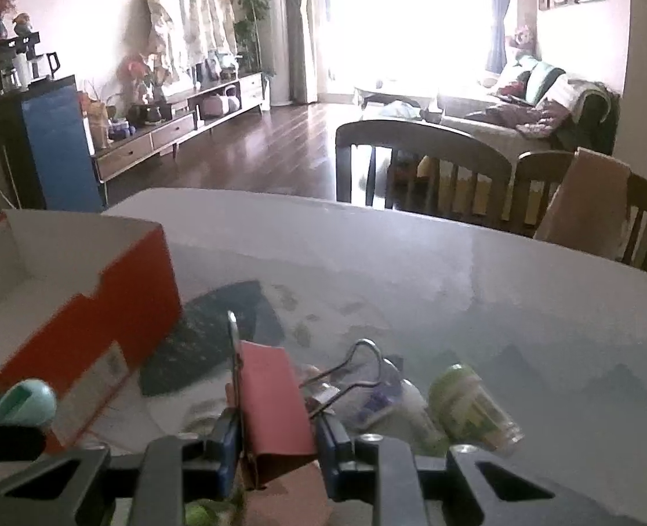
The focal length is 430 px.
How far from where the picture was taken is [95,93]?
2623 mm

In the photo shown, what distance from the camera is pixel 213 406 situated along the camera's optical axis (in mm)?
336

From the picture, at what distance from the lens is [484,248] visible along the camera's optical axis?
0.56 meters

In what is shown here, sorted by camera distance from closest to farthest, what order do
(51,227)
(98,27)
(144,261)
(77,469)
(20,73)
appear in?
(77,469) → (144,261) → (51,227) → (20,73) → (98,27)

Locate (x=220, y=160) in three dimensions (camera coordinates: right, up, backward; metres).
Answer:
(-0.784, 0.810, -3.231)

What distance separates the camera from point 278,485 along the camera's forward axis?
0.751ft

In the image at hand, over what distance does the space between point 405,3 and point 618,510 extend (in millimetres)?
4925

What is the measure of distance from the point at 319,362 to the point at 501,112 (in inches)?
75.91

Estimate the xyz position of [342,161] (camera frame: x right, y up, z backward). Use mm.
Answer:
(51, 264, -1104)

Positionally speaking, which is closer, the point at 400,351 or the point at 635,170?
the point at 400,351

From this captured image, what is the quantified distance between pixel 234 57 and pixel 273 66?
0.64 m

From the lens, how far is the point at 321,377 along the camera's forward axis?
0.34 metres

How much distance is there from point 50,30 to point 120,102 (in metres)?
0.87

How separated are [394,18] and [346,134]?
399.2 centimetres

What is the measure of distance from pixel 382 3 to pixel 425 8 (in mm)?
476

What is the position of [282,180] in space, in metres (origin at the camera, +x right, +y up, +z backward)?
(-0.265, 0.551, -2.843)

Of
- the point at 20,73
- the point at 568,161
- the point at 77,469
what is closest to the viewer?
the point at 77,469

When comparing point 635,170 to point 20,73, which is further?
point 20,73

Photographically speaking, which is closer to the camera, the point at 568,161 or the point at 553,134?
the point at 568,161

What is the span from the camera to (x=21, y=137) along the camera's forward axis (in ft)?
6.02

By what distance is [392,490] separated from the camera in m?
0.07

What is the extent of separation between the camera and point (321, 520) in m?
0.23

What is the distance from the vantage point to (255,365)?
148mm
